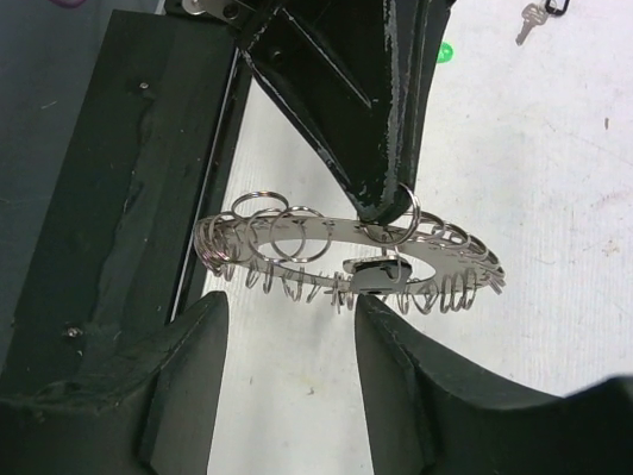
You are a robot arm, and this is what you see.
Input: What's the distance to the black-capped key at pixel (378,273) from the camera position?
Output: 17.0 centimeters
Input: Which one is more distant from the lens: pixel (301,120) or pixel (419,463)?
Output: Pixel (301,120)
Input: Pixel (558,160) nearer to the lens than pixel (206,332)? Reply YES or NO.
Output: NO
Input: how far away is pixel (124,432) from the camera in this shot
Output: 6.1 centimeters
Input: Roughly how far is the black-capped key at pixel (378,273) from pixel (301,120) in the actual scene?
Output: 6.1 centimeters
